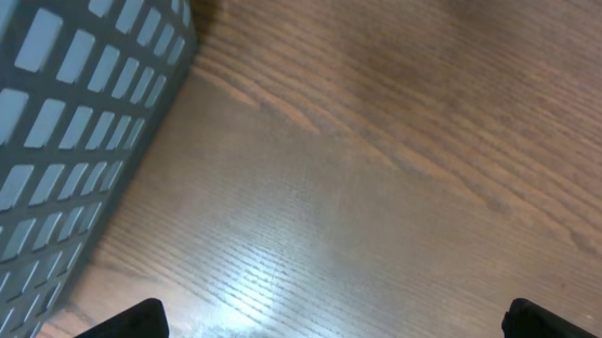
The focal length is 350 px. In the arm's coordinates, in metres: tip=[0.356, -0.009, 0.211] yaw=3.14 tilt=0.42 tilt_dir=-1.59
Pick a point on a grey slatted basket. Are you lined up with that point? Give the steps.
Grey slatted basket: pixel (87, 59)
Where the gripper would land: (327, 225)
Gap right in the picture ≈ -0.123 m
Gap up in the picture ≈ 0.099 m
Picture right, in the arm's axes = (cos(yaw), sin(yaw)) = (cos(3.14), sin(3.14)) = (-1.000, 0.002)
Picture up, in the arm's axes = (-sin(yaw), cos(yaw)) = (-0.002, -1.000)
Move = gap right × picture right + gap up × picture up = -0.123 × (-1.000, 0.002) + 0.099 × (-0.002, -1.000) = (0.123, -0.099) m
Goal = tip + move = (0.356, -0.009) + (0.123, -0.099) = (0.479, -0.108) m
Length of the move = √(0.123² + (-0.099)²) = 0.158 m
Lined up (within 0.02 m)? 0.158 ≥ 0.02, so no
